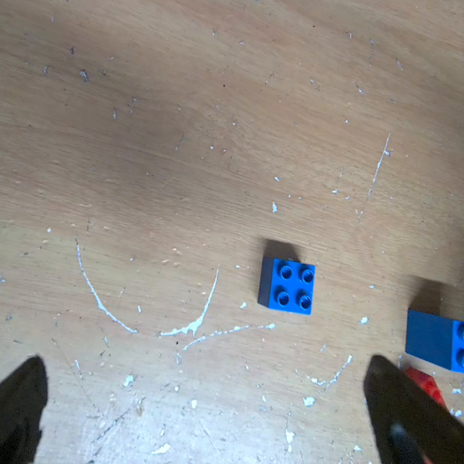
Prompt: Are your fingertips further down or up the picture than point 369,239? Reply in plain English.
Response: In the picture, the fingertips appear further down.

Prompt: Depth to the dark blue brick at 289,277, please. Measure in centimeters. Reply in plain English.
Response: About 22.3 cm from the camera.

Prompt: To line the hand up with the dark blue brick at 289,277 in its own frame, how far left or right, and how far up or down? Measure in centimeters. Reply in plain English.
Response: Go 6.2 cm to the right and 6.4 cm down.

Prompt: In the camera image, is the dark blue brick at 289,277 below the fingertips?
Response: No.

